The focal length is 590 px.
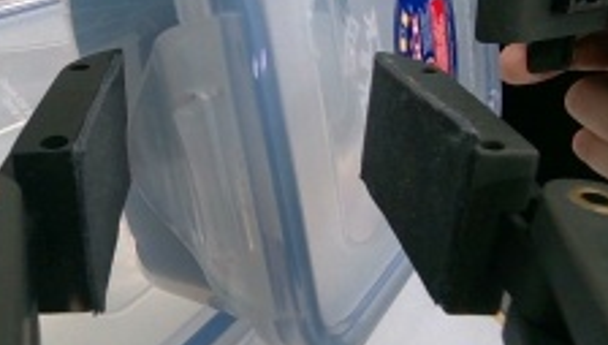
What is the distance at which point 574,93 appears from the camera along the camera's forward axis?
0.239 m

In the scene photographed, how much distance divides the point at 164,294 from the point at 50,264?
5.7 cm

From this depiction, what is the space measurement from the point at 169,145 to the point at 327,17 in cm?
3.9

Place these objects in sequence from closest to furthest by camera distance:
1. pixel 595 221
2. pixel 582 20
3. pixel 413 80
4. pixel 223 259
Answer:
pixel 595 221, pixel 413 80, pixel 223 259, pixel 582 20

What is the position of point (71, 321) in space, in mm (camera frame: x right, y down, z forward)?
(-50, 32, 125)

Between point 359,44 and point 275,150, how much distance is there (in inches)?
1.49

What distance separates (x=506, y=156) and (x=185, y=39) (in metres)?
0.054

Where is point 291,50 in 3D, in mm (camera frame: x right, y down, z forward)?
(-2, -21, 103)

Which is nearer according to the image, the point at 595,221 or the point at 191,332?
the point at 595,221

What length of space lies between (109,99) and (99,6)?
0.034m

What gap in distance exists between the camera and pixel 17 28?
16.6 centimetres

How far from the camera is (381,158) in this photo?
10.4 cm

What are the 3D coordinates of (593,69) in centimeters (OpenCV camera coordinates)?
(10.7, -4.0, 23.8)

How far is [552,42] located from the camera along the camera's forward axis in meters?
0.211

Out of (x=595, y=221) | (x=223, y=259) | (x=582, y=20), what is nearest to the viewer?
(x=595, y=221)

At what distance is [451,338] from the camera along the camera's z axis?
0.566 metres

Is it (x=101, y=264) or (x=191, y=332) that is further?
(x=191, y=332)

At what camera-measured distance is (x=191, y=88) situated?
0.338 feet

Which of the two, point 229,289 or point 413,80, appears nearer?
point 413,80

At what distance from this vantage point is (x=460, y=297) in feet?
0.294

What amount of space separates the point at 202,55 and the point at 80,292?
0.044m

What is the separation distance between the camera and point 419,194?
0.303ft

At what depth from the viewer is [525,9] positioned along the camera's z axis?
161mm
